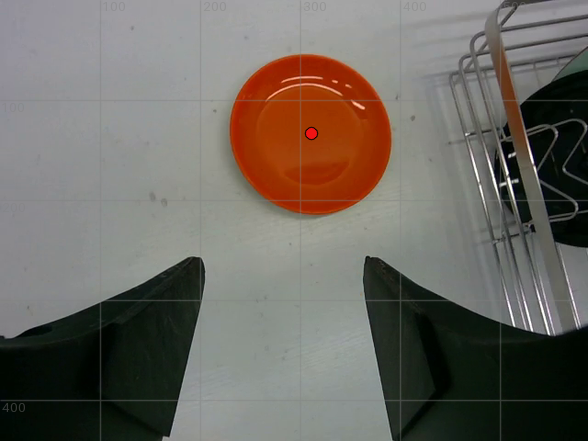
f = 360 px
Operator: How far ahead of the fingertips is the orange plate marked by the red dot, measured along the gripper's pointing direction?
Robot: About 0.205 meters.
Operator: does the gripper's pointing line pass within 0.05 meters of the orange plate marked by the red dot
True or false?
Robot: False.
